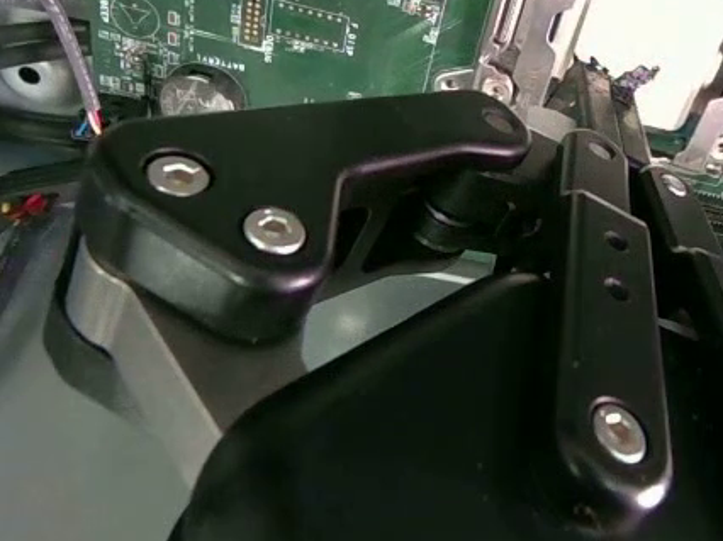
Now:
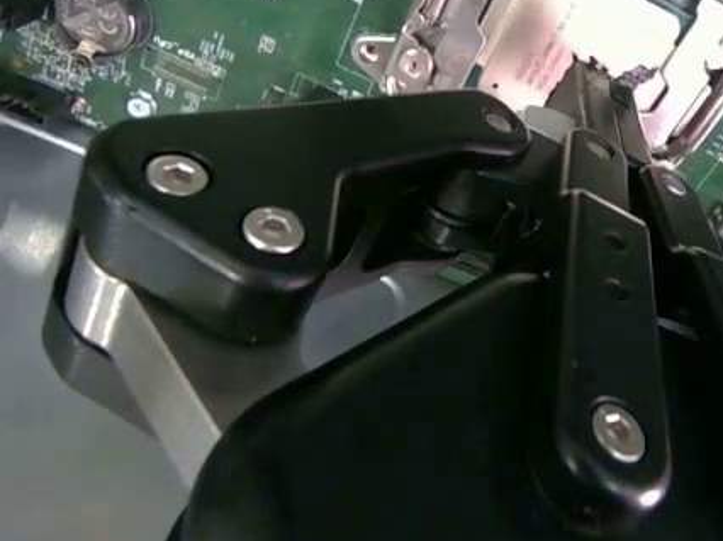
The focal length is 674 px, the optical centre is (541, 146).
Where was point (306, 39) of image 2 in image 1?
[389, 87]
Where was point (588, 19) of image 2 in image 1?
[649, 16]
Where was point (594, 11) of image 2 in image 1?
[656, 6]
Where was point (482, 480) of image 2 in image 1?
on the gripper
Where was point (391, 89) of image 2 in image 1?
hidden
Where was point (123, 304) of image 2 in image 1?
on the gripper
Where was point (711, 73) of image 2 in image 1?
out of view
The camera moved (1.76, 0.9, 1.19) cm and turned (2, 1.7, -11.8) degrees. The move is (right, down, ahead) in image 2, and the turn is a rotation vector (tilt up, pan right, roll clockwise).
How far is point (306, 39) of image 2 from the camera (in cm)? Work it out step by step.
Same point in image 1: (389, 87)
Lens distortion: small
With the camera's turn undone = (389, 87) rotated by (-2, -1.7, 11.8) degrees = (381, 78)
Parallax in x = 381 - 306 = 75 px
Pixels from centre = 381 - 541 = -160 px
Depth = (focal length · move right - pixels from centre · move ahead) / parallax = (674 · 1.76 - (-160) · 1.19) / 75 = (1186.24 - (-190.4)) / 75 = 1376.64 / 75 = 18.4 cm
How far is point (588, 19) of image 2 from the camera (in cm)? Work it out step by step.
Same point in image 1: (649, 16)
Lens distortion: small
With the camera's turn undone = (649, 16) rotated by (-2, -1.7, 11.8) degrees = (650, 63)
Parallax in x = 650 - 588 = 62 px
Pixels from centre = 650 - 541 = 109 px
Depth = (focal length · move right - pixels from centre · move ahead) / parallax = (674 · 1.76 - 109 · 1.19) / 62 = (1186.24 - 129.71) / 62 = 1056.53 / 62 = 17.0 cm
